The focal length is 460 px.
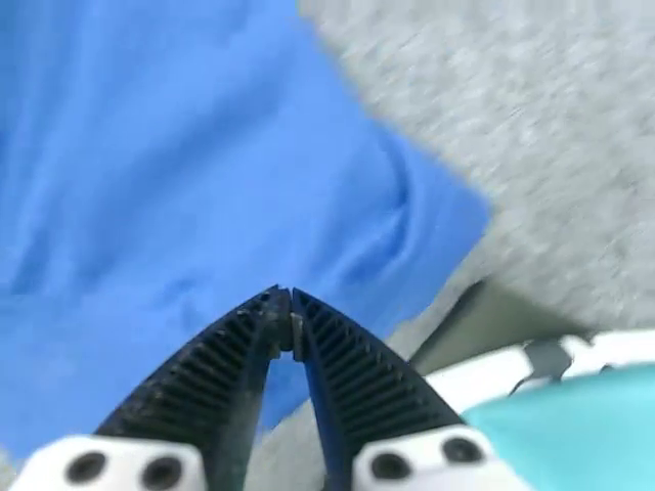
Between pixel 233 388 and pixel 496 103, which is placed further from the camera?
pixel 496 103

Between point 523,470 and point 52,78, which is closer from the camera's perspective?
point 52,78

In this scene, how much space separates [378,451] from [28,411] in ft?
0.638

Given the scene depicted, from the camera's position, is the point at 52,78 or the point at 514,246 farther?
the point at 514,246

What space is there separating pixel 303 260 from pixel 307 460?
10.9 centimetres

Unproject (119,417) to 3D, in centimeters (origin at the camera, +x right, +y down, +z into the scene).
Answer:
(-3.6, 3.2, 8.4)

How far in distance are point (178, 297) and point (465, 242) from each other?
0.127 m

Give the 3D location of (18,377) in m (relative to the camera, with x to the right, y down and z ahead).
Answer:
(-0.130, 0.060, 0.200)

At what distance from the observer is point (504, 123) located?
19.7cm

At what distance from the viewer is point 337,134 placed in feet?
0.615

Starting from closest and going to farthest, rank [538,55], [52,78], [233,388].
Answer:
[233,388] < [52,78] < [538,55]

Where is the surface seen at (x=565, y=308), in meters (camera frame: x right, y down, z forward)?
(0.120, 0.034, 0.229)

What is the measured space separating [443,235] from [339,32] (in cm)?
9.4

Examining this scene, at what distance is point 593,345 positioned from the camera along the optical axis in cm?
20.6

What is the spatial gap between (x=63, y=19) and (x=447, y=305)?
193 millimetres

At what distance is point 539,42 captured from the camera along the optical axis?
7.43 inches

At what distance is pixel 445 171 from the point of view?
19.9cm

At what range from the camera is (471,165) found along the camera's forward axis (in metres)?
0.200

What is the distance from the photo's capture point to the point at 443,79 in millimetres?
187

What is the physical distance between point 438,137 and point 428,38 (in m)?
0.039

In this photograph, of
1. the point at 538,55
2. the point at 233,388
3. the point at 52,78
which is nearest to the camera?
the point at 233,388

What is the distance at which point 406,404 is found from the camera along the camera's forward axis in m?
0.090

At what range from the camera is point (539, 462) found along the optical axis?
19.1 centimetres
